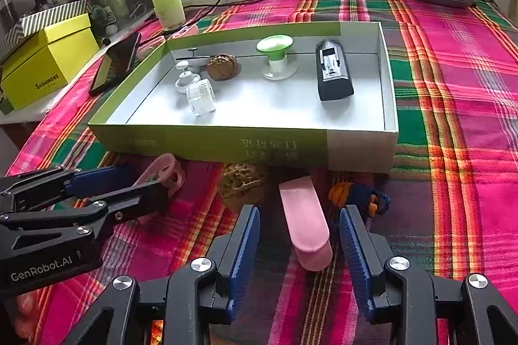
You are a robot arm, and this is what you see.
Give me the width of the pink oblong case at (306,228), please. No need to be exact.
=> The estimated width of the pink oblong case at (306,228) is 2 centimetres.
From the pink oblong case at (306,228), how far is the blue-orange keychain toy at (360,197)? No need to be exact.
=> The vector from the pink oblong case at (306,228) to the blue-orange keychain toy at (360,197) has a length of 3 centimetres.
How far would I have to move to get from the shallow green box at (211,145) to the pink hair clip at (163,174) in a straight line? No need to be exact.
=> The distance of the shallow green box at (211,145) from the pink hair clip at (163,174) is about 4 centimetres.
